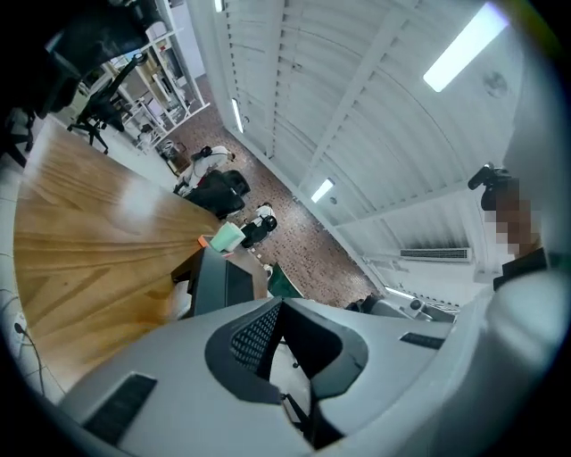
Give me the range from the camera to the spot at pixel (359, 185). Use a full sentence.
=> From the lens, the spot at pixel (359, 185) is about 2.34 m away.
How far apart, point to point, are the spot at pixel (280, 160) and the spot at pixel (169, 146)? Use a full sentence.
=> In the real scene, the spot at pixel (280, 160) and the spot at pixel (169, 146) are separated by 3.57 m, point to point.
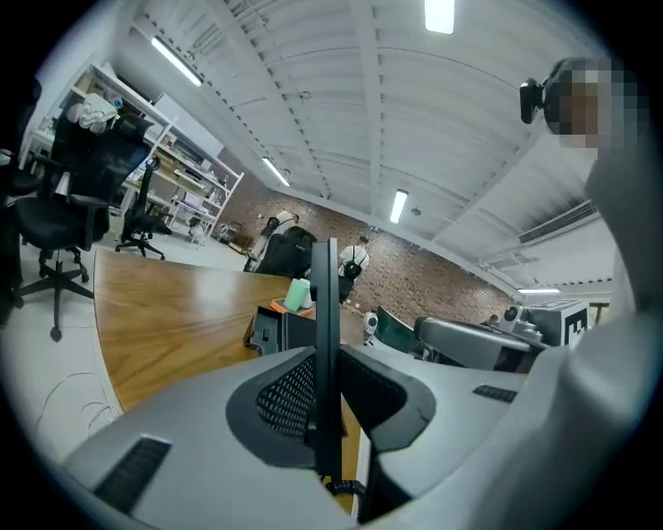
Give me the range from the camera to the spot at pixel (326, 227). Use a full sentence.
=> From the lens, the spot at pixel (326, 227) is about 4.07 m away.
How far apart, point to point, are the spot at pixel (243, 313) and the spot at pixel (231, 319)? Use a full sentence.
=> In the real scene, the spot at pixel (243, 313) and the spot at pixel (231, 319) are separated by 0.05 m, point to point.
